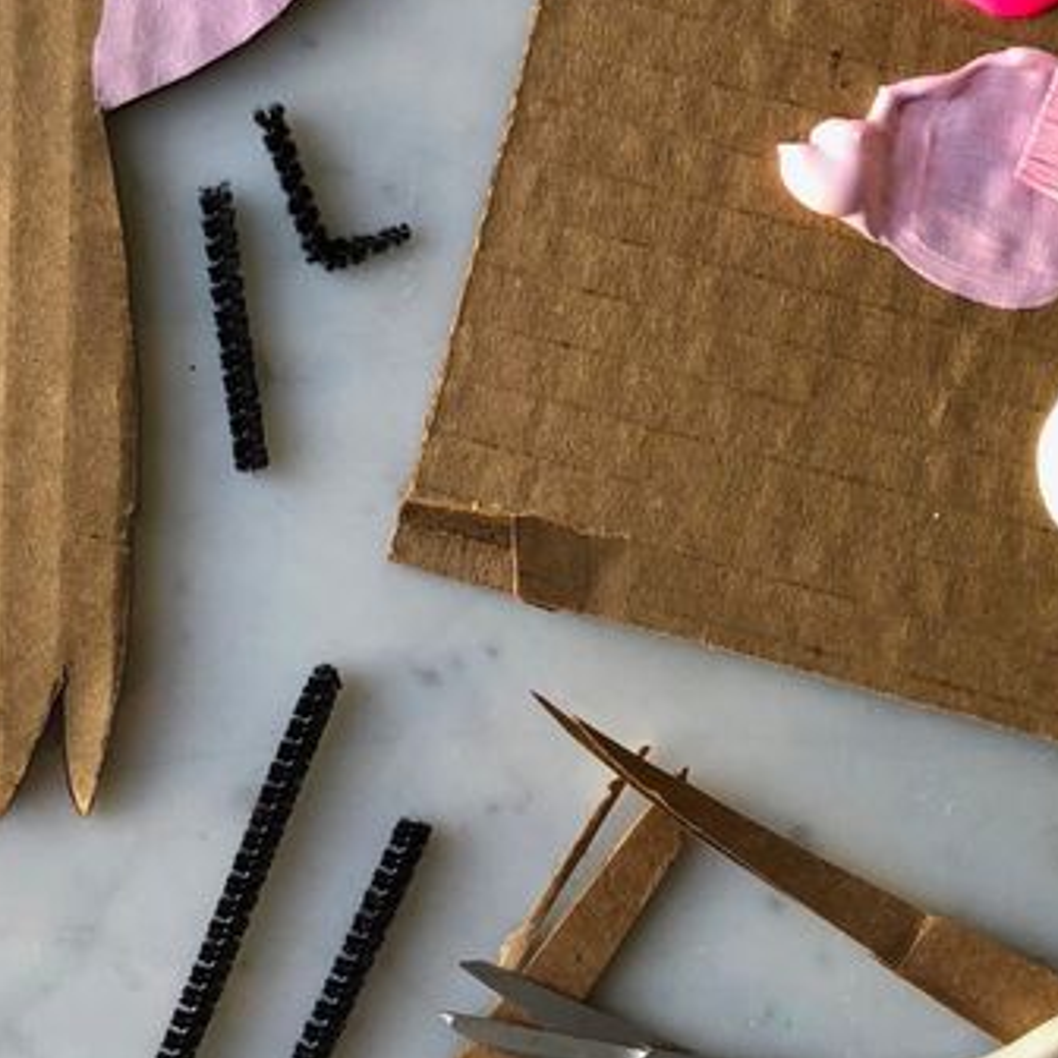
Can you tell if the short black pipe cleaner piece seen at (231, 325) is more than 40 in away from the camera? Return JSON. -> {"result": false}
please estimate depth for point (247, 96)
Measure in inches. A rough figure will do. Return JSON. -> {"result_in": 32}
Range to point (322, 691)? Measure in inches. A rough figure will do. Return JSON. -> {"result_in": 31}
How far back from the lens is point (943, 517)? Measure in inches. A rough figure will do. Return JSON. -> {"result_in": 31}
Compute the depth of point (955, 511) in camera coordinates. Measure in inches. A rough figure will do. Return JSON. -> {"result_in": 31}
